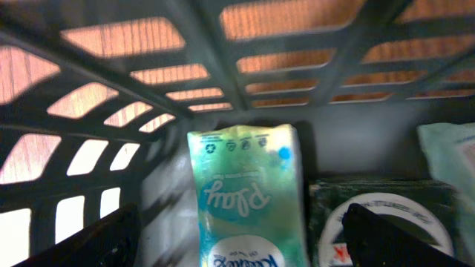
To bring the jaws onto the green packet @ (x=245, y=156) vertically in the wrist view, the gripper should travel 0.014 metres up.
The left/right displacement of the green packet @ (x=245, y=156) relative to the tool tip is 0.004 metres to the right.
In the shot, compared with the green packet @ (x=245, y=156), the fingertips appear lower.
